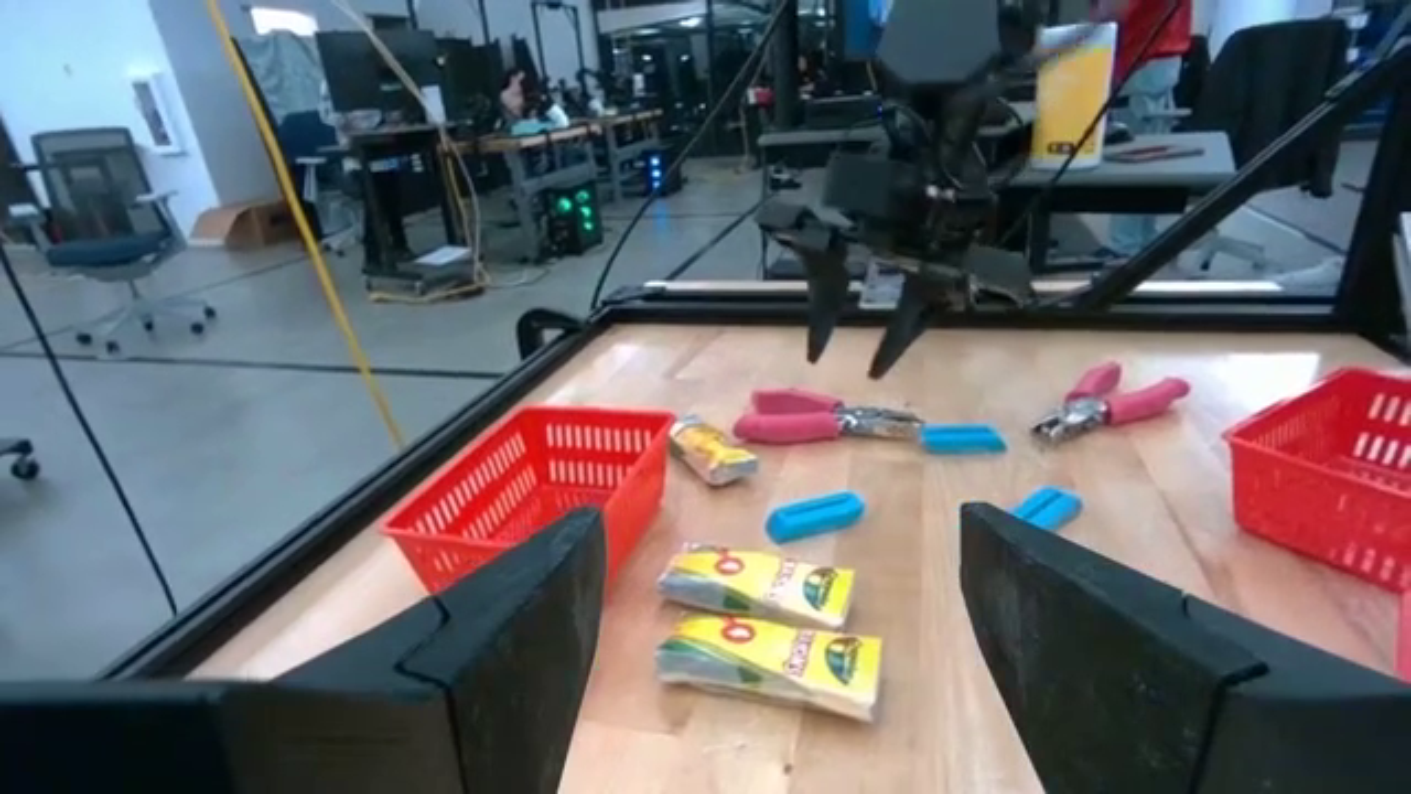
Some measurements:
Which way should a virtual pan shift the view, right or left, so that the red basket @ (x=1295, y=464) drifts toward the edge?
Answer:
left
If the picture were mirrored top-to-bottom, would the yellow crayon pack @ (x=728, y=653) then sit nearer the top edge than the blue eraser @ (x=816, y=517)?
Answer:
yes
